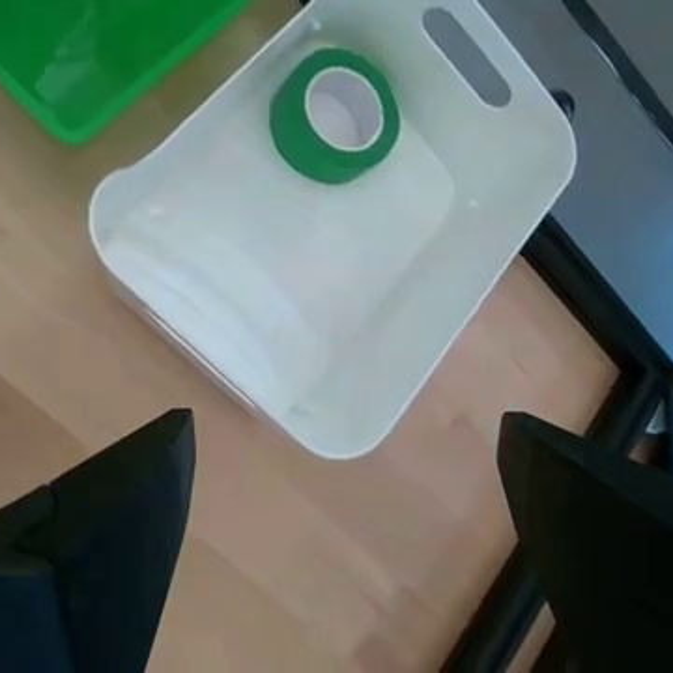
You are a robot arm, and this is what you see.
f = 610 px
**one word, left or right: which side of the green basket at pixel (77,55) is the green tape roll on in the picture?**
right

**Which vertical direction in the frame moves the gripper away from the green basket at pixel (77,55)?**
down

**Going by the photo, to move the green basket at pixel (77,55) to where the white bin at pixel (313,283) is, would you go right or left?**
right

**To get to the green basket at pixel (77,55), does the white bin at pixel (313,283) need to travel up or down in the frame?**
up

